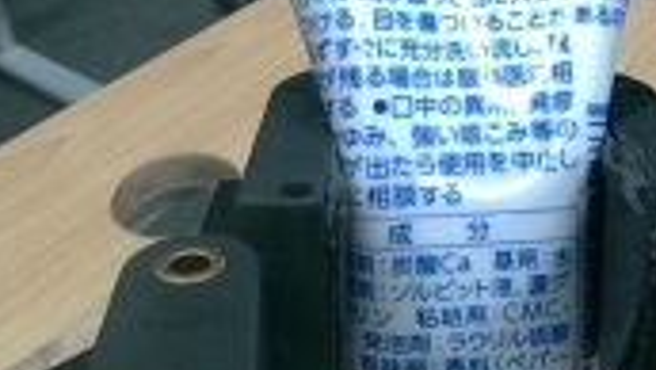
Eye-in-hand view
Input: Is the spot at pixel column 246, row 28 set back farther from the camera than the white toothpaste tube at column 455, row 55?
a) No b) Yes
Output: b
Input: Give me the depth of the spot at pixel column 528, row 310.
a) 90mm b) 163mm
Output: a
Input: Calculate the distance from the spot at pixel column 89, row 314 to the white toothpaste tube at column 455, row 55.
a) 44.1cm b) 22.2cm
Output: b
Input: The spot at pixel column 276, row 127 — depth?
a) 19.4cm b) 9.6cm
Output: b
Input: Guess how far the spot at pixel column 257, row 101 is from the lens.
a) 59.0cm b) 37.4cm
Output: b
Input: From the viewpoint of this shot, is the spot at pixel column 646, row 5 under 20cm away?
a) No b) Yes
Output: a
